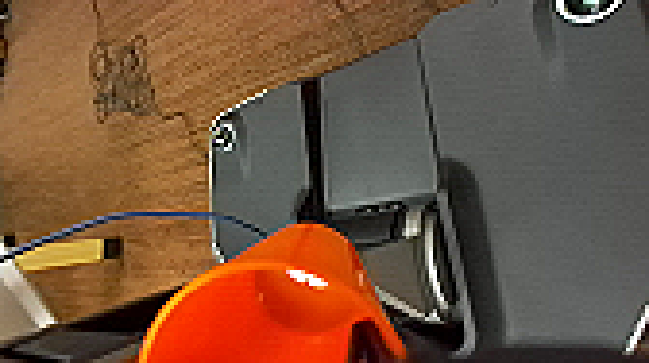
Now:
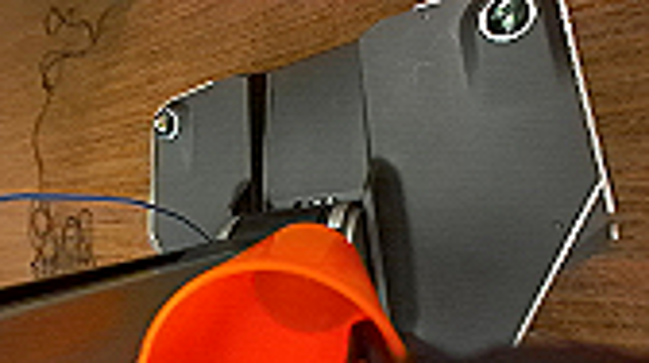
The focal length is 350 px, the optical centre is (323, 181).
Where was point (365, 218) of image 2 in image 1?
[440, 223]
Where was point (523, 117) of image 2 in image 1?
[616, 103]
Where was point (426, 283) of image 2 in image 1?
[514, 288]
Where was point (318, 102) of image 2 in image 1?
[375, 103]
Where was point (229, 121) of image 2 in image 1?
[285, 129]
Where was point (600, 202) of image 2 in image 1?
out of view
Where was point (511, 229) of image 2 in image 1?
[611, 227]
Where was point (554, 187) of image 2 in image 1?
out of view
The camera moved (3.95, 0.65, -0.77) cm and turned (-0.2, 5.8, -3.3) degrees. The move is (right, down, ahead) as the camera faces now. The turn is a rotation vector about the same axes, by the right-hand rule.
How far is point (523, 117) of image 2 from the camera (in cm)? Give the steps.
In image 1: (616, 103)
Lens distortion: small
Without the rotation = (616, 103) rotated by (0.2, -5.8, 3.3) degrees = (564, 122)
Shift in x = 564 − 523 = 41 px
Pixels from centre = 564 − 323 = 241 px
Depth = (focal length × move right − pixels from centre × move ahead) ÷ shift = (350 × 3.95 − 241 × (-0.77)) ÷ 41 = (1382.5 − (-185.57)) ÷ 41 = 1568.07 ÷ 41 = 38.2 cm
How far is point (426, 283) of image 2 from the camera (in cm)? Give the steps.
In image 1: (514, 288)
Lens distortion: small
Without the rotation = (514, 288) rotated by (0.2, -5.8, 3.3) degrees = (464, 291)
Shift in x = 464 − 426 = 38 px
Pixels from centre = 464 − 323 = 141 px
Depth = (focal length × move right − pixels from centre × move ahead) ÷ shift = (350 × 3.95 − 141 × (-0.77)) ÷ 38 = (1382.5 − (-108.57)) ÷ 38 = 1491.07 ÷ 38 = 39.2 cm
